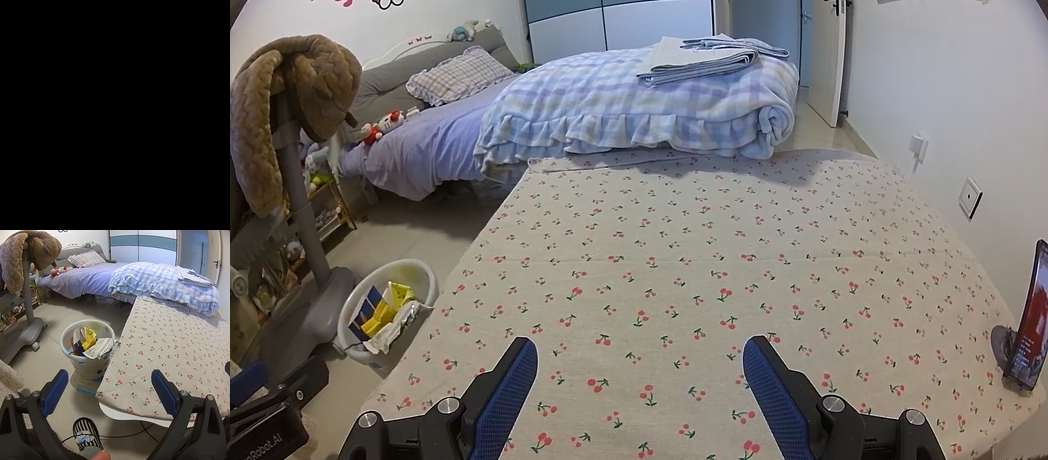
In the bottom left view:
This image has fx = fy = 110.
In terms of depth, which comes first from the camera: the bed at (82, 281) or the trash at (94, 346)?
trash

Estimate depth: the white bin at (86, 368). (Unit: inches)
13.8

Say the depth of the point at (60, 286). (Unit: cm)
101.2

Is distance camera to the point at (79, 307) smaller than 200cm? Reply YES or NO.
YES

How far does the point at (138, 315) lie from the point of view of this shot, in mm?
432

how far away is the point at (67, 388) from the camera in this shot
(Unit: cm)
51.8

